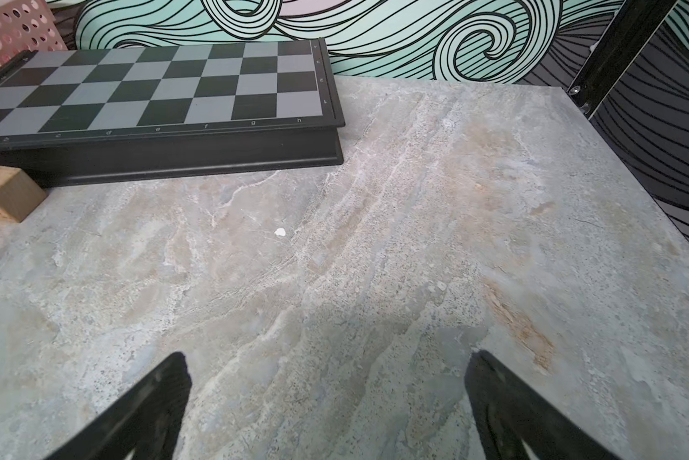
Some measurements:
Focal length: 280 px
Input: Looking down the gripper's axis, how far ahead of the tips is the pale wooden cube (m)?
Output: 0.130 m from the fingertips.
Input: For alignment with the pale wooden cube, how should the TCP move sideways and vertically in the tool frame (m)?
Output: Translate 0.244 m to the left and 0.002 m up.
